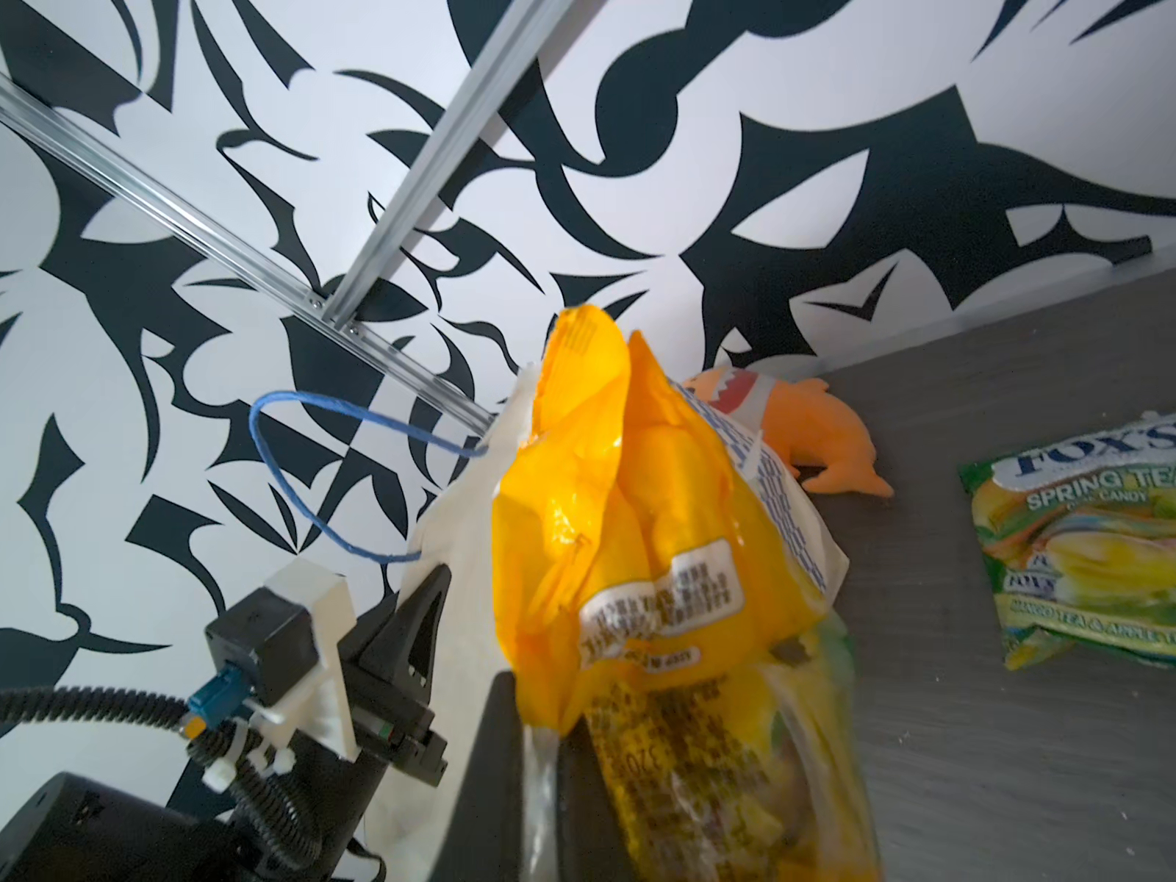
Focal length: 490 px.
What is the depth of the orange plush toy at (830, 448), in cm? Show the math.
Actual size ≈ 16.6 cm
Edge pixels: (735, 368), (886, 496)
Size in the image = sqrt((886 - 735)^2 + (496 - 368)^2) = 198 px
Distance from the camera = focal length * actual size / size in the image = 490 * 16.6 / 198 = 41.1 cm
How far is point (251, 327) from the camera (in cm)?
67.4
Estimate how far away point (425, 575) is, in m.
0.31
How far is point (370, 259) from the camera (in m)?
0.59
